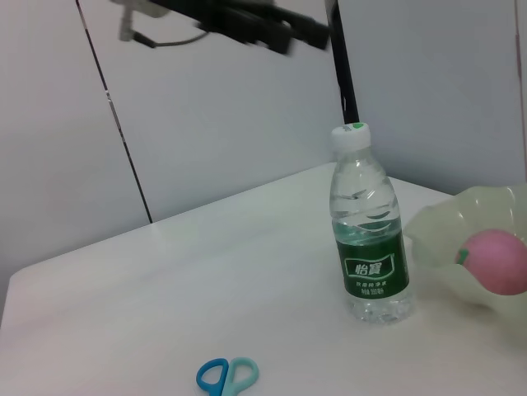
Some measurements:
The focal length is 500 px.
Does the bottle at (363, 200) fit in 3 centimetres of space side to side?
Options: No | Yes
No
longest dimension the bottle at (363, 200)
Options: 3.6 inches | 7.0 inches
7.0 inches
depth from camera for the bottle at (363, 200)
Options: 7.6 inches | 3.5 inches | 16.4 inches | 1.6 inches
16.4 inches
